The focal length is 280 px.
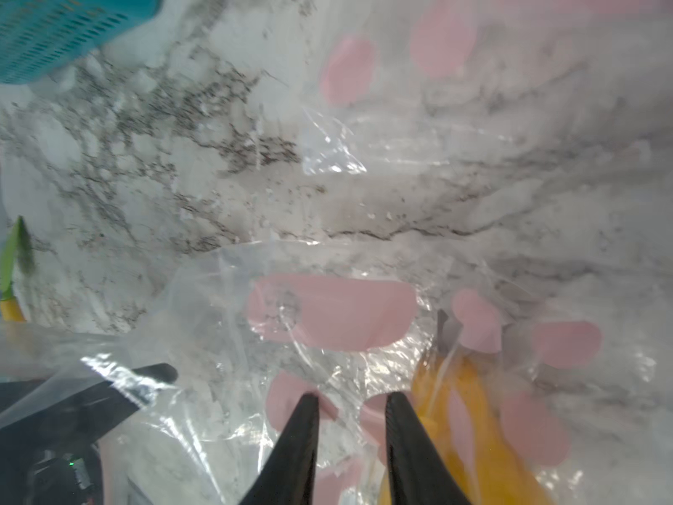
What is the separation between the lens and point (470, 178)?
0.12 metres

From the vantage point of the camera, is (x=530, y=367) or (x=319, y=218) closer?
(x=530, y=367)

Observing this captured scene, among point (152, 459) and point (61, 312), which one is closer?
point (152, 459)

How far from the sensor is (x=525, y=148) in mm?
114

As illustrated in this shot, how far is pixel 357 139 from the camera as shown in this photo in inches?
5.89

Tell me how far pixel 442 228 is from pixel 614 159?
0.07 meters

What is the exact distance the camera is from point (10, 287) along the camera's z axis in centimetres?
41.1

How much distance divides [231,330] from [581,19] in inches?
9.83

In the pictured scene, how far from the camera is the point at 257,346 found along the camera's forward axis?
0.21 meters

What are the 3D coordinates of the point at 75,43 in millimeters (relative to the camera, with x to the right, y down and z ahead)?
(-217, -162, 240)

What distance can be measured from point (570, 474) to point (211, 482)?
281 millimetres

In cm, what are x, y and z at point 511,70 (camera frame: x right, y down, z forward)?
(7.2, -7.0, 11.3)

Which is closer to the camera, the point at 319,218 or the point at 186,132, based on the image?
the point at 319,218

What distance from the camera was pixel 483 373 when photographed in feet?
0.44

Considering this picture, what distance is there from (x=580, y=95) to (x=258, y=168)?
0.17m

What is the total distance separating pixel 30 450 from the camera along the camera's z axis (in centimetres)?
13.1

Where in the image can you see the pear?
[463, 420]

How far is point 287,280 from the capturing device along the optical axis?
0.19 metres
